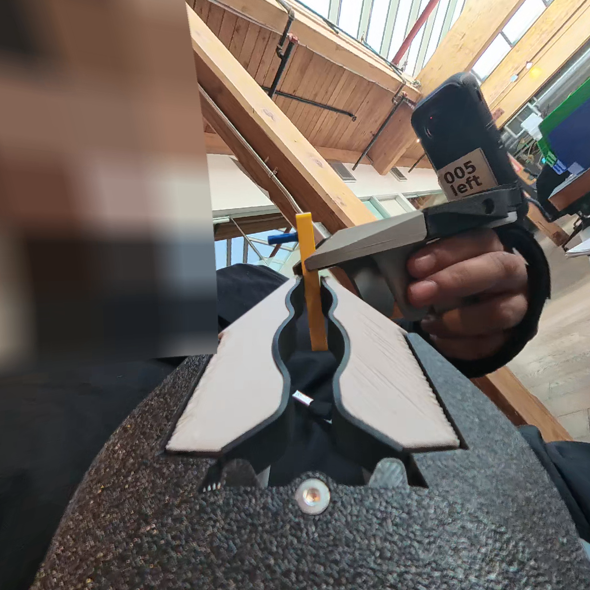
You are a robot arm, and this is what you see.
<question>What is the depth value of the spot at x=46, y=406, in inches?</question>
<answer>about 9.0 in</answer>
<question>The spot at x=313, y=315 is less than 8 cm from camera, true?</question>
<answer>no</answer>
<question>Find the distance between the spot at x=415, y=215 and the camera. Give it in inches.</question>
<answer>about 5.9 in</answer>
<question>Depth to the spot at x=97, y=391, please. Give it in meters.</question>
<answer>about 0.249 m</answer>
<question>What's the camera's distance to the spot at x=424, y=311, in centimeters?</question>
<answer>about 16.4 cm</answer>
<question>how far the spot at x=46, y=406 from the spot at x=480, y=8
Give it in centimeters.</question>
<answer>about 541.2 cm</answer>
